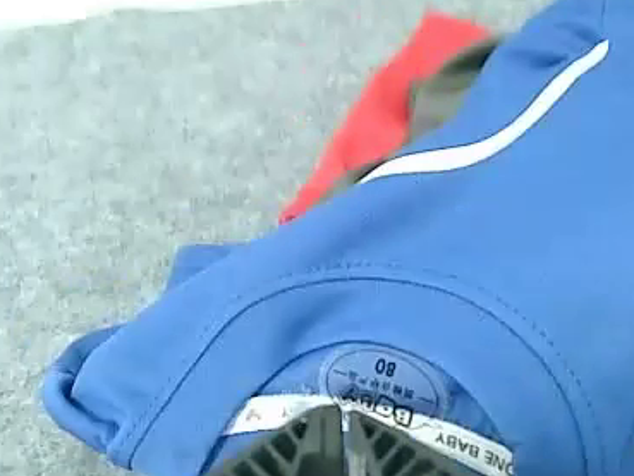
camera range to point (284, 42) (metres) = 0.412
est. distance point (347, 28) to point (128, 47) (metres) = 0.112
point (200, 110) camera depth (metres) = 0.382
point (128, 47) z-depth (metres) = 0.408
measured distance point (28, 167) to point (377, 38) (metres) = 0.182
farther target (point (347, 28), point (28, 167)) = point (347, 28)
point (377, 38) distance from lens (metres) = 0.410
